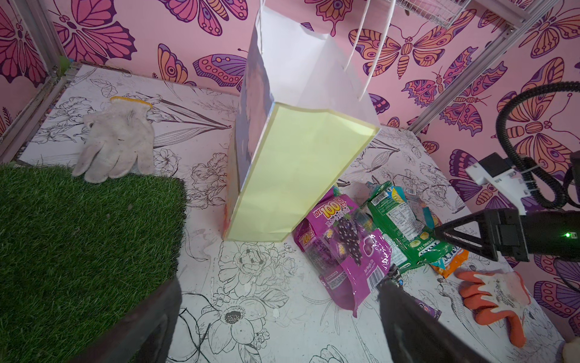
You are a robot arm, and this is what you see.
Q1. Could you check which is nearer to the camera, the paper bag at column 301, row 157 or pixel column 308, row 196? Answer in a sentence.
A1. Pretty sure it's the paper bag at column 301, row 157.

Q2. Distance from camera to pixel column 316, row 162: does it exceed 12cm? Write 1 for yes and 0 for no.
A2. 1

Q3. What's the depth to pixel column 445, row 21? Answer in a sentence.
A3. Pixel column 445, row 21 sits about 40.8cm away.

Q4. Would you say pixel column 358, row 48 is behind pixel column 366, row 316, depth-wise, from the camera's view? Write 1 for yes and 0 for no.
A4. 1

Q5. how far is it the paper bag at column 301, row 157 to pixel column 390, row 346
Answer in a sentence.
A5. The distance is about 15.0cm.

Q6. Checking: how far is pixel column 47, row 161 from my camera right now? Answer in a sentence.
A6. The camera is 33.2cm from pixel column 47, row 161.

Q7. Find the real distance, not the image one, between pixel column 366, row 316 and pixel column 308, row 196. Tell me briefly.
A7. 25.9cm or so.

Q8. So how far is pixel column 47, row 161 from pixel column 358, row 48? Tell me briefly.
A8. Roughly 75.0cm in a straight line.

